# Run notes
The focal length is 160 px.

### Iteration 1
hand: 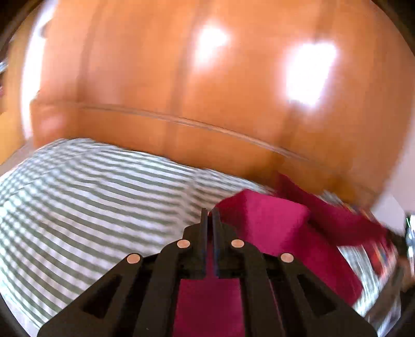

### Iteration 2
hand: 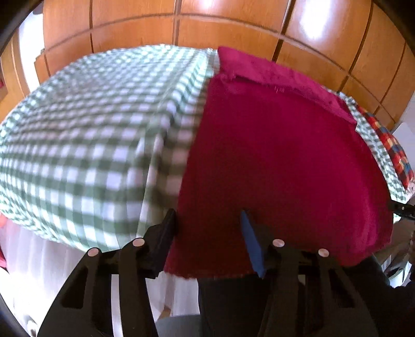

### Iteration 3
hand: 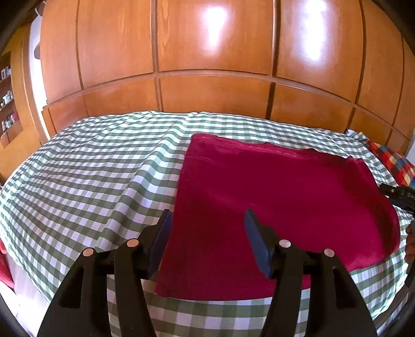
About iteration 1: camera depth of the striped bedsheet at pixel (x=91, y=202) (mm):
277
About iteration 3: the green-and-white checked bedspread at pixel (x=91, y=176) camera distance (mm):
268
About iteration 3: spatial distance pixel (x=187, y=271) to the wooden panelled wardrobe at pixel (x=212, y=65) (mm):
531
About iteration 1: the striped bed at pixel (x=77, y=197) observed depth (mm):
271
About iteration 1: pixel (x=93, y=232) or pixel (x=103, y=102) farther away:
pixel (x=103, y=102)
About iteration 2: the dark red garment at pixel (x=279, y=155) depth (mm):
158
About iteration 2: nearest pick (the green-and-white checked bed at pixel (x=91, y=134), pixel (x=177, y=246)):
pixel (x=177, y=246)
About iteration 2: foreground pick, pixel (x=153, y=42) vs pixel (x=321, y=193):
pixel (x=321, y=193)
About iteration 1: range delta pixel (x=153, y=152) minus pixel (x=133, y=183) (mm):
176
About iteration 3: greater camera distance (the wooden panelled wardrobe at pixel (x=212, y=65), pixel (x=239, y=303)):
wooden panelled wardrobe at pixel (x=212, y=65)
